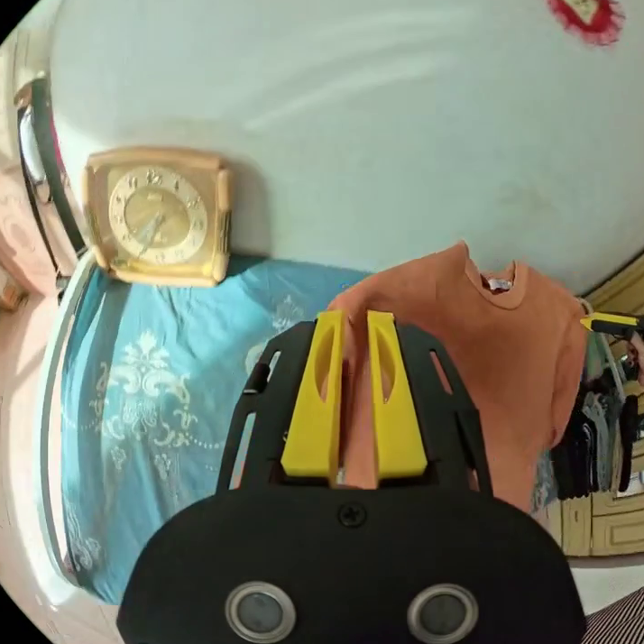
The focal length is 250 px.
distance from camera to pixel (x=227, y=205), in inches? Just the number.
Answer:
23.6
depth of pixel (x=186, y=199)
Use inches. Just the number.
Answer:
23.3
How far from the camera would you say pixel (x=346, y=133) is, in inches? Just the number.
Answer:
20.5
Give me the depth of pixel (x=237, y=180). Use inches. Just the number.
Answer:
24.4
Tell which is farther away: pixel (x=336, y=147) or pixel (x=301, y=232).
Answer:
pixel (x=301, y=232)
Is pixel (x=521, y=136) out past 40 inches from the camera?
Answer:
No
